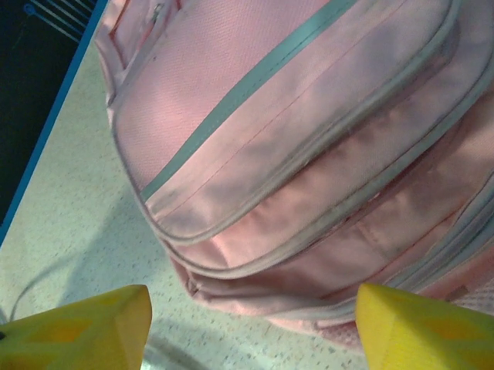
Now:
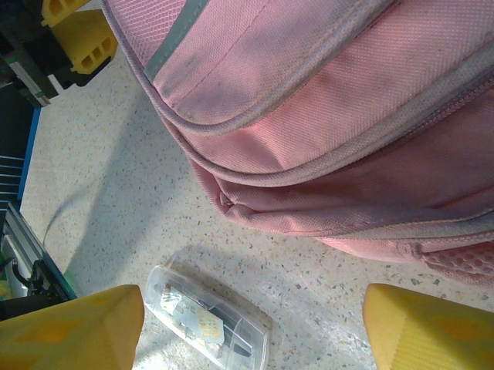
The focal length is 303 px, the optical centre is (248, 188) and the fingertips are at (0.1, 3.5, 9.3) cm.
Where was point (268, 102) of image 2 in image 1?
[219, 228]
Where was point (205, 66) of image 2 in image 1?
[181, 198]
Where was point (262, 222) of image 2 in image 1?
[218, 304]
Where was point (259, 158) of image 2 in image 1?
[214, 259]
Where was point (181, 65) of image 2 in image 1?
[166, 195]
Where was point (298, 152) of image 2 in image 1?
[238, 257]
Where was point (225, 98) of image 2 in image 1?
[193, 221]
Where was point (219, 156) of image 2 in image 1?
[188, 255]
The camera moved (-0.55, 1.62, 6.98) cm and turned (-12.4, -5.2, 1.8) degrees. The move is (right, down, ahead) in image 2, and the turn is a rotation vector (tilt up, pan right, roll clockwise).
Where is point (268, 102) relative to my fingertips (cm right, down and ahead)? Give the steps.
In image 1: (219, 228)
Lens distortion: small
Without the rotation = (219, 228) rotated by (12.4, 5.2, -1.8) degrees = (247, 163)
Shift in y = 163 - 102 = 61 px
Pixels from centre = 163 - 188 = -25 px
Depth = (focal length · move down - pixels from centre · move ahead) / shift = (303 · 1.62 - (-25) · 6.98) / 61 = (490.86 - (-174.5)) / 61 = 665.36 / 61 = 10.9 cm
Right of the camera = (x - centre x) · depth / focal length = (268 - 248) · 10.9 / 303 = 0.7 cm
Down from the camera = (y - centre y) · depth / focal length = (102 - 188) · 10.9 / 303 = -3.1 cm
Offset = (right, down, depth) - fingertips = (0.7, -3.1, 10.9) - (0.1, 3.5, 9.3) = (0.6, -6.6, 1.6) cm
Between the fingers? no
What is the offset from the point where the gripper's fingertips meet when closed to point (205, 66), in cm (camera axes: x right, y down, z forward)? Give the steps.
In image 1: (181, 198)
Lens distortion: small
Without the rotation = (181, 198) rotated by (12.4, 5.2, -1.8) degrees = (208, 134)
Shift in y = 134 - 66 = 68 px
Pixels from centre = 134 - 188 = -54 px
Depth = (focal length · move down - pixels from centre · move ahead) / shift = (303 · 1.62 - (-54) · 6.98) / 68 = (490.86 - (-376.92)) / 68 = 867.78 / 68 = 12.8 cm
Right of the camera = (x - centre x) · depth / focal length = (205 - 248) · 12.8 / 303 = -1.8 cm
Down from the camera = (y - centre y) · depth / focal length = (66 - 188) · 12.8 / 303 = -5.2 cm
Offset = (right, down, depth) - fingertips = (-1.8, -5.2, 12.8) - (0.1, 3.5, 9.3) = (-1.9, -8.7, 3.5) cm
Between the fingers? no
